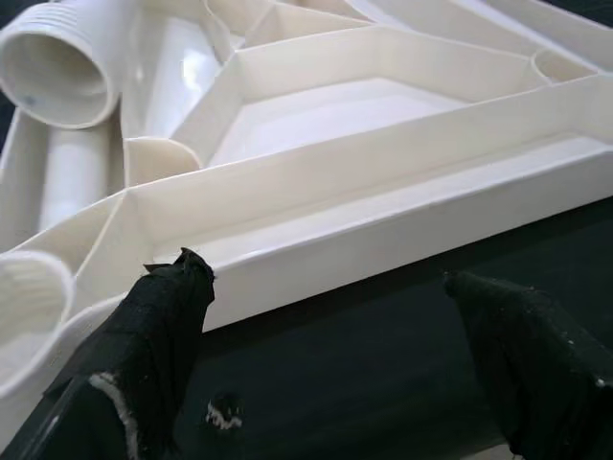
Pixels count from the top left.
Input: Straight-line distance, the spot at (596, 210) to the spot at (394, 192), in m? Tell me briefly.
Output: The spot at (394, 192) lies at a distance from the spot at (596, 210) of about 0.095m.
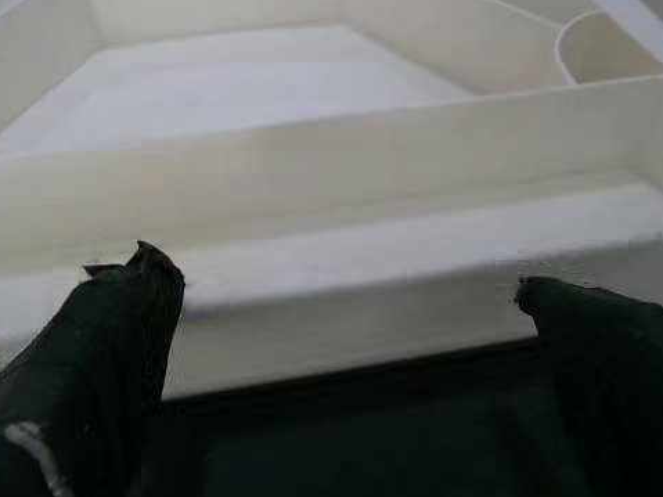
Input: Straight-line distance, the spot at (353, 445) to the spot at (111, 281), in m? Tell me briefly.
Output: The spot at (111, 281) lies at a distance from the spot at (353, 445) of about 0.068m.
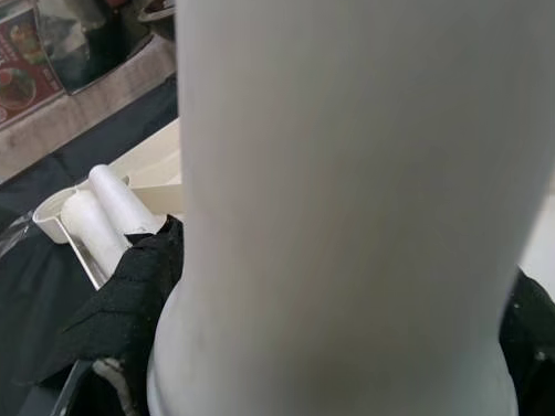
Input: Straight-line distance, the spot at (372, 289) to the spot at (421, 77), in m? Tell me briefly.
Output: The spot at (421, 77) lies at a distance from the spot at (372, 289) of about 0.028m.
